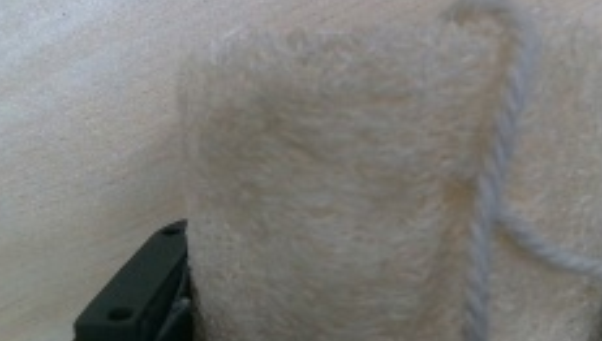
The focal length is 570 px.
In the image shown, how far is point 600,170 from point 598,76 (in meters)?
0.011

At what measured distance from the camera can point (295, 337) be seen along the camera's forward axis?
6.2 centimetres

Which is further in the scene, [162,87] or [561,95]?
[162,87]

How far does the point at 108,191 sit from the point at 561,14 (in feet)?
0.374

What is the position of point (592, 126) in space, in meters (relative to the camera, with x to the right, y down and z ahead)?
(0.034, -0.005, 0.064)

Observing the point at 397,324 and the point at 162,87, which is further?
the point at 162,87

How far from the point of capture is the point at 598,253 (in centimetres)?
6.7

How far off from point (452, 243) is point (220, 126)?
0.028 m

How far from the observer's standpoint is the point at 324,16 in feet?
0.417

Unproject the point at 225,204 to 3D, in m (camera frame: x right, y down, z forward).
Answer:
(-0.008, 0.004, 0.064)

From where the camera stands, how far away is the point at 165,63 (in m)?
0.123

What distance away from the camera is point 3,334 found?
0.422 feet

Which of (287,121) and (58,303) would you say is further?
(58,303)

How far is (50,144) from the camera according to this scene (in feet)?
0.402

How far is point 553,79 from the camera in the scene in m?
0.059

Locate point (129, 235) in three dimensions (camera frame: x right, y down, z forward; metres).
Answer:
(-0.038, 0.015, 0.129)

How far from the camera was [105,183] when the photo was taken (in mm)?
126

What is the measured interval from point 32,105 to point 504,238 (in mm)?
100

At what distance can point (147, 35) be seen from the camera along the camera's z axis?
0.400 feet

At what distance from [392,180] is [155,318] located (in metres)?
0.035
